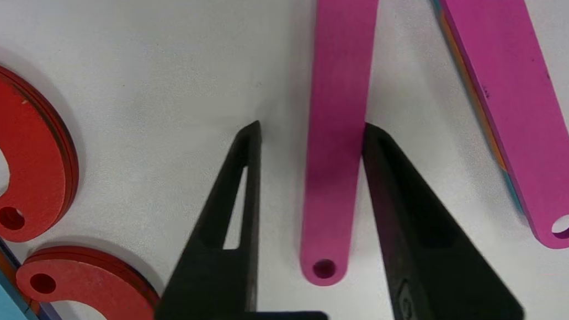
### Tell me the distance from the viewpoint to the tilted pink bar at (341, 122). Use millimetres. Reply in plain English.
From the lens, the tilted pink bar at (341, 122) is about 113mm away.

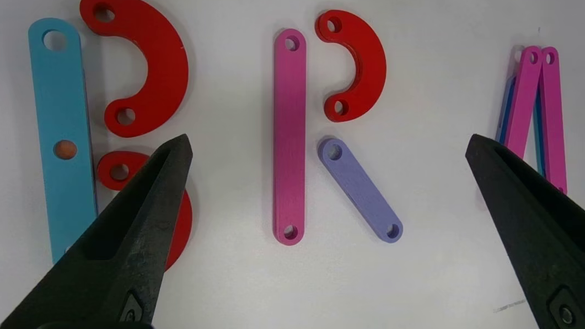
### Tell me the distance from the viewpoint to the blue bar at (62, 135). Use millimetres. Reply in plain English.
From the lens, the blue bar at (62, 135) is about 171mm away.

